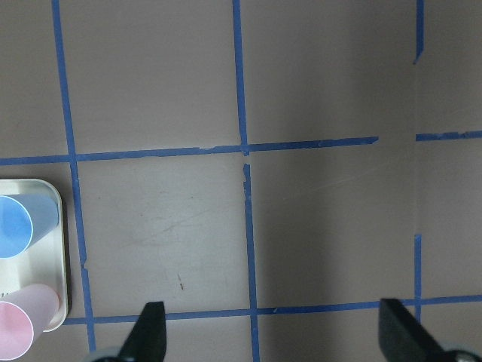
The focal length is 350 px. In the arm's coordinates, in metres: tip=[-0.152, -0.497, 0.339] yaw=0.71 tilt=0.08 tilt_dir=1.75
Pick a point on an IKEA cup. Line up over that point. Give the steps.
IKEA cup: pixel (28, 215)
Where the gripper would land: (245, 211)
Offset right in the picture ≈ -0.256 m
Offset up in the picture ≈ 0.013 m
Picture right, in the arm's axes = (cos(yaw), sin(yaw)) = (cos(0.71), sin(0.71)) = (0.758, 0.652)
Picture up, in the arm's axes = (-sin(yaw), cos(yaw)) = (-0.652, 0.758)
Move = offset right × picture right + offset up × picture up = -0.256 × (0.758, 0.652) + 0.013 × (-0.652, 0.758) = (-0.203, -0.157) m
New position = tip + move = (-0.152, -0.497) + (-0.203, -0.157) = (-0.355, -0.654) m
Length of the move = √((-0.203)² + (-0.157)²) = 0.257 m
Lined up already (within 0.02 m)? 0.257 ≥ 0.02, so no
